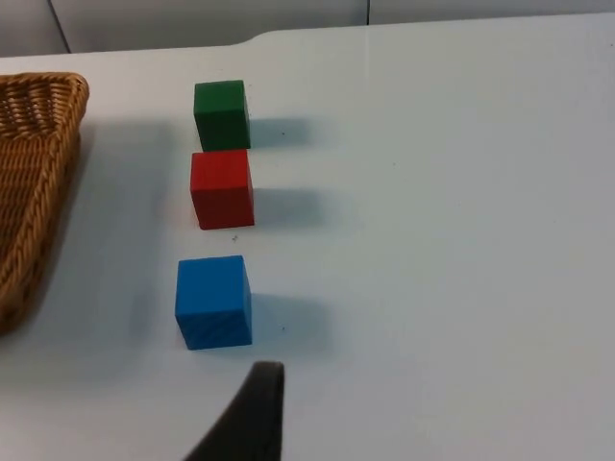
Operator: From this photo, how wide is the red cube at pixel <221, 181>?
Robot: approximately 5.0 centimetres
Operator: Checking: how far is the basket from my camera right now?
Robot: approximately 59.8 centimetres
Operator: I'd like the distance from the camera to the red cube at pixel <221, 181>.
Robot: approximately 49.5 centimetres
